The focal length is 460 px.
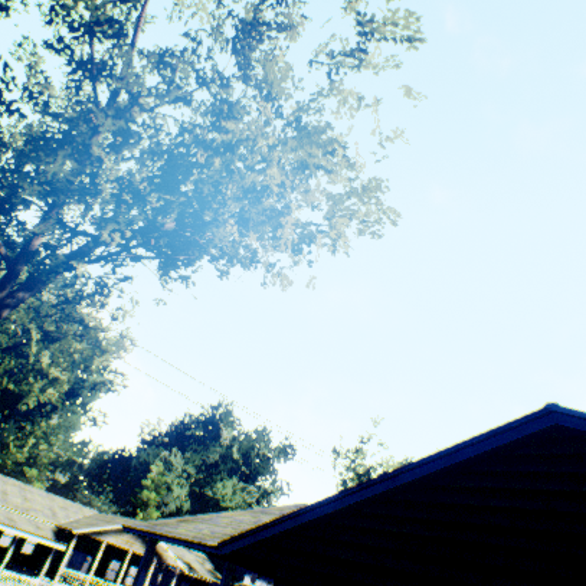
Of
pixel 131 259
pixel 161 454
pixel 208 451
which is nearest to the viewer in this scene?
pixel 131 259

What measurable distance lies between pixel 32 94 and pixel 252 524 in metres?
11.8

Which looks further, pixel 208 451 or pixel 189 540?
pixel 208 451

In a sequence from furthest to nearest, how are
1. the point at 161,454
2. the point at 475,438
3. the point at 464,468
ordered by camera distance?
the point at 161,454
the point at 464,468
the point at 475,438

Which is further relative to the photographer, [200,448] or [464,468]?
[200,448]

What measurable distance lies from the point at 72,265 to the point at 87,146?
335 centimetres

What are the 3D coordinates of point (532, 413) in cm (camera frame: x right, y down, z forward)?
(308, 151, 627)

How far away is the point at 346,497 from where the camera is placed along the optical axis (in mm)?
7845

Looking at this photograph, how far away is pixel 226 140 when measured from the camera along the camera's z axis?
983 centimetres

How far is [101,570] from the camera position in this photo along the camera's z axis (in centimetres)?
4395

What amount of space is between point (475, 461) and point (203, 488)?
7662 cm

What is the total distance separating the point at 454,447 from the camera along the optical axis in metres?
6.82

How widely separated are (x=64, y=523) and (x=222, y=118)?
42197 mm

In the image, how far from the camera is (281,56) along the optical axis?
37.0 ft

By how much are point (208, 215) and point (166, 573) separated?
4658cm

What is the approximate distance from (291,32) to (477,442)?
357 inches

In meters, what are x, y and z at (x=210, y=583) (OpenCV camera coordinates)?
(-9.01, 30.83, 53.30)

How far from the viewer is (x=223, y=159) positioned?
11.6 metres

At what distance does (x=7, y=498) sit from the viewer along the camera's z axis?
4036 cm

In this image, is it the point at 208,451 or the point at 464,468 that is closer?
the point at 464,468

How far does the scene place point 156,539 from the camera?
11315mm

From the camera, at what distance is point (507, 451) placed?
682cm

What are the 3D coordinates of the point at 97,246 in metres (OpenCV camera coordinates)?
(-5.91, -1.48, 13.60)
